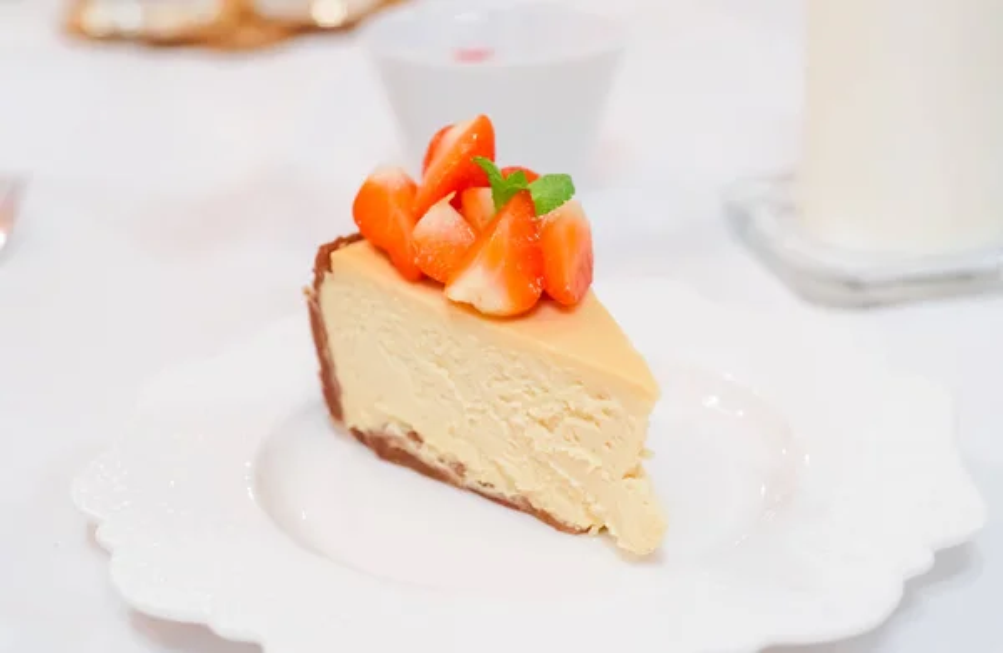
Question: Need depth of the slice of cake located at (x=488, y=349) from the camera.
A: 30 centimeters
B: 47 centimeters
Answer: B

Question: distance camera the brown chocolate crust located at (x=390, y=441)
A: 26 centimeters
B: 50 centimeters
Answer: B

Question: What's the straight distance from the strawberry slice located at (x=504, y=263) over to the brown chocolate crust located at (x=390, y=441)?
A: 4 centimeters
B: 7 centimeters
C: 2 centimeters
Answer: B

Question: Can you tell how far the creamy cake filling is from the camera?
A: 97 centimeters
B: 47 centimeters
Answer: B

